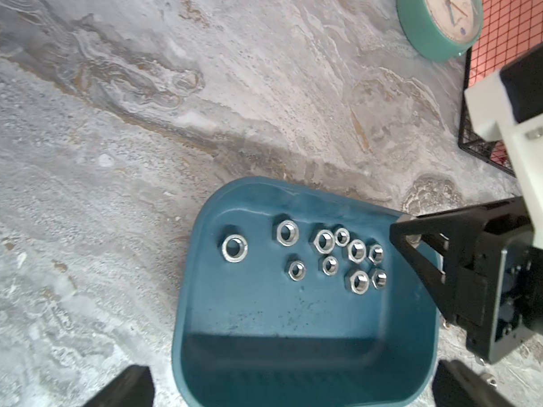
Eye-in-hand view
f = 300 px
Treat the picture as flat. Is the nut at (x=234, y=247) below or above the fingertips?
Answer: above
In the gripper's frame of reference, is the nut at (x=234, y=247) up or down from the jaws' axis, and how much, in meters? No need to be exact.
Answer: down by 0.07 meters
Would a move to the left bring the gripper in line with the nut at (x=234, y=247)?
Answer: yes
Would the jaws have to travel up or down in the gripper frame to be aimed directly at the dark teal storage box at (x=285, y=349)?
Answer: down
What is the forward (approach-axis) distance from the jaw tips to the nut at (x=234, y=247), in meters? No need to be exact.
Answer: 0.17 meters
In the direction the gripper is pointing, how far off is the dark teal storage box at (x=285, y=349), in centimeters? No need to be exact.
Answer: 14 centimeters
